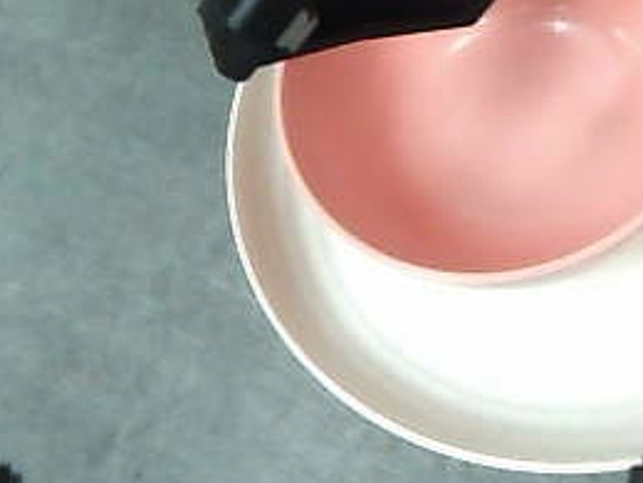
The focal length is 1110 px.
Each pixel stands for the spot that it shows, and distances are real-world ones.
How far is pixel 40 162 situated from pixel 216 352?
4.08 inches

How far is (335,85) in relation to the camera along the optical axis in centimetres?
32.2

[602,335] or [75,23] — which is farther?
[75,23]

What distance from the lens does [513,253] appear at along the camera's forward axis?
0.313m

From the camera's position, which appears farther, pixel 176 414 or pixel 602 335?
pixel 176 414

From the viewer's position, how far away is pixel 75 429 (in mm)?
357

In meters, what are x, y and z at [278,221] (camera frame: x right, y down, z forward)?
(-0.013, -0.006, 0.343)

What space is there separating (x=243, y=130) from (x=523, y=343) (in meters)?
0.109

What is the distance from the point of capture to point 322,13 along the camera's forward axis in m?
0.272

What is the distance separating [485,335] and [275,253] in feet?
0.222

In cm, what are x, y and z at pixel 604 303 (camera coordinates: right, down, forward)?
(7.9, 1.7, 31.2)

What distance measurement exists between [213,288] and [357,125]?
7.4 cm

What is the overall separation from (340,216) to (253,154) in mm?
61

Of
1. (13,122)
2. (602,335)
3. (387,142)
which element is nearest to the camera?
(602,335)

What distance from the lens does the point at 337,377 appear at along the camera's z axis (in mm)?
314

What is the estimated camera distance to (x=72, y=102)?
401 mm

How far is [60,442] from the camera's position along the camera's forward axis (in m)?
0.358

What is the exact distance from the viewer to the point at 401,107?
34.1 cm

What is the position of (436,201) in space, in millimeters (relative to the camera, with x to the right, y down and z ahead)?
(34, -12, 331)

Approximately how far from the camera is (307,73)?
1.033 feet

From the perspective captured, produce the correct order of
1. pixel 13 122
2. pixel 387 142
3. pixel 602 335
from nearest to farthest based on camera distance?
1. pixel 602 335
2. pixel 387 142
3. pixel 13 122

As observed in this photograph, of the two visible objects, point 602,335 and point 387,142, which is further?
point 387,142

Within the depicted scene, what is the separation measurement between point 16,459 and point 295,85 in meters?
0.154
